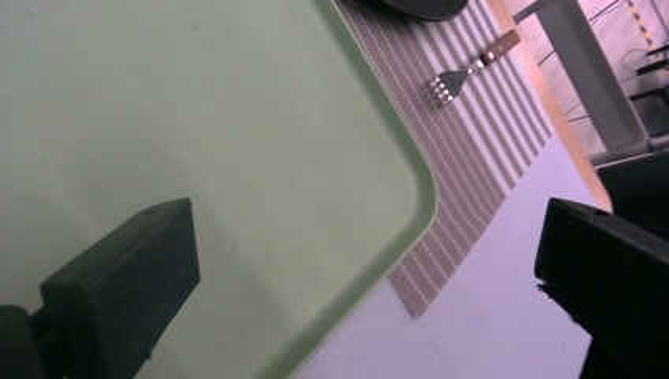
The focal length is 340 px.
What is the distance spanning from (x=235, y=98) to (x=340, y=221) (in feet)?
0.286

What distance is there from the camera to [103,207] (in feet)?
0.452

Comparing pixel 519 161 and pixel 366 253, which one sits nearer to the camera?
pixel 366 253

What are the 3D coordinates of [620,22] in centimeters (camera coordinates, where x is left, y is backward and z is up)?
(-277.2, -329.5, 160.4)

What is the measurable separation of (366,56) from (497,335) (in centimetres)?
21.9

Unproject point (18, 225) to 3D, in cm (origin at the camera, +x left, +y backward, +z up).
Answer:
(11.4, -12.3, -1.3)

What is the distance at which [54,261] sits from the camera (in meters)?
0.126

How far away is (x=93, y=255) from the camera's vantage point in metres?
0.062

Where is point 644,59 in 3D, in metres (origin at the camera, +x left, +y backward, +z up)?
(-3.133, -3.442, 1.308)

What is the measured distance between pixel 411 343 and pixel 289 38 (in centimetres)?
19.7

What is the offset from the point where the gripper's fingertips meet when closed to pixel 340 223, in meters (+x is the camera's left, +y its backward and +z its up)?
(0.005, -0.083, -0.013)

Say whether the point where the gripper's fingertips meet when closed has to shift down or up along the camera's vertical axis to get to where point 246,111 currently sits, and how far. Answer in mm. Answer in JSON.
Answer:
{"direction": "up", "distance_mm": 48}

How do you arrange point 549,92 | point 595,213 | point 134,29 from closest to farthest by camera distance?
point 595,213
point 134,29
point 549,92

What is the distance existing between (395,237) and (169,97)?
5.77 inches

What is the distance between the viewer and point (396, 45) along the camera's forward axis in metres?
0.265

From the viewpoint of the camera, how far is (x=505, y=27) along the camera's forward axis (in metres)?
0.382

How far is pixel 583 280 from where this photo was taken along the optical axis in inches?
3.04

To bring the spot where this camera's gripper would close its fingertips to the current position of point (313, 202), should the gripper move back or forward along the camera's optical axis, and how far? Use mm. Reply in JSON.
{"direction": "forward", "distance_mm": 77}

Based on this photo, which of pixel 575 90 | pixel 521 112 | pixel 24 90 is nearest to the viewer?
pixel 24 90

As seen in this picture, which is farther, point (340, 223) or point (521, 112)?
point (521, 112)

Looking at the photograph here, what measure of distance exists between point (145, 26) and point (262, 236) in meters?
0.116

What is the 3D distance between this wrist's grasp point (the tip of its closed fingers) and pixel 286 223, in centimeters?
7.5

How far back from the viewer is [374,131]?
0.225 meters

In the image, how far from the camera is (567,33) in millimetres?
1917

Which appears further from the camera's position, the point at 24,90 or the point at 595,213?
the point at 24,90

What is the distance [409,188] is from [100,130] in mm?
174

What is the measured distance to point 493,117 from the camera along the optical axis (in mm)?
319
